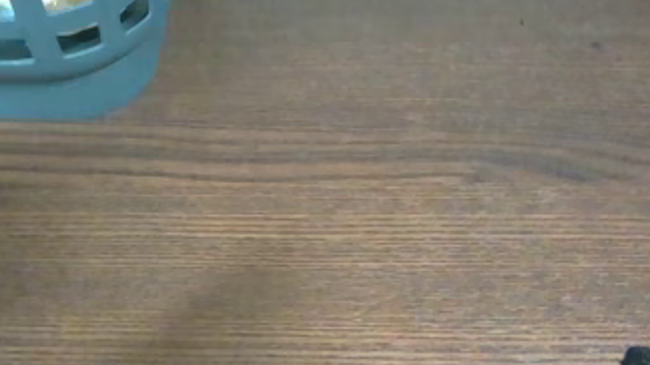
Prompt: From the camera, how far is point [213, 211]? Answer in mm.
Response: 260mm

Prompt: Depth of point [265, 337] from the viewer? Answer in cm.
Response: 22.9cm

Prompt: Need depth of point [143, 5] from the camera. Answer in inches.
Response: 10.4in

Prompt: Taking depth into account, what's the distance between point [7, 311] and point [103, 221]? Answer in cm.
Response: 4.8cm

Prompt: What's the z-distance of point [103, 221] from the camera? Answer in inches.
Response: 10.0in

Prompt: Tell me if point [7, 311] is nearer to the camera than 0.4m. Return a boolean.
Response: true

